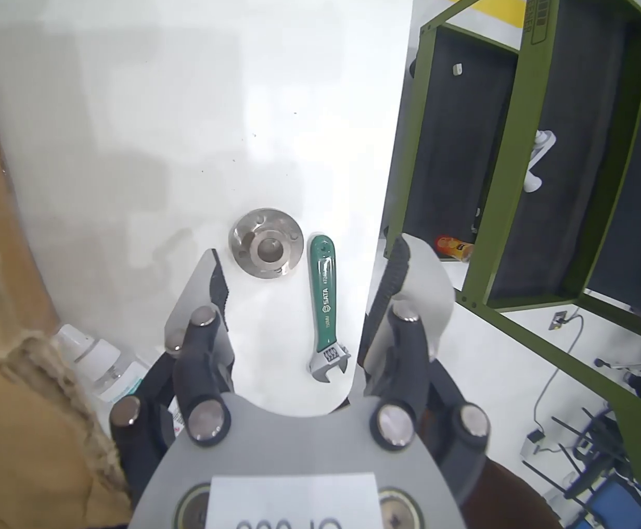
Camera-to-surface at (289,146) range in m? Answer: 0.18m
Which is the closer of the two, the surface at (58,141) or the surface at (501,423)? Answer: the surface at (58,141)
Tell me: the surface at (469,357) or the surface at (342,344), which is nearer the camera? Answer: the surface at (342,344)
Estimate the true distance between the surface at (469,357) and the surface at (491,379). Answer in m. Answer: 0.32m
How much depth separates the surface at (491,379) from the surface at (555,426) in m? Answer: 0.57m
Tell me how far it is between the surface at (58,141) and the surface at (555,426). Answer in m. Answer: 3.25m
